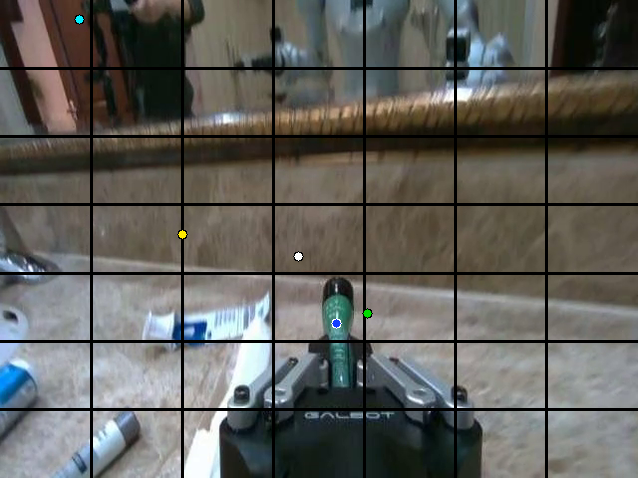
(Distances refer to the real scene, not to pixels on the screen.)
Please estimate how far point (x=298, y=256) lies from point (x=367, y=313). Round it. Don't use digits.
Five inches
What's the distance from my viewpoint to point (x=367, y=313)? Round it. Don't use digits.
Fifteen inches
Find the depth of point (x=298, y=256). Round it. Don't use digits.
Eighteen inches
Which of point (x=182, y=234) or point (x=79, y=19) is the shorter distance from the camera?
Point (x=182, y=234)
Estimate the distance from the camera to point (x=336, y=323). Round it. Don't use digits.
Nine inches
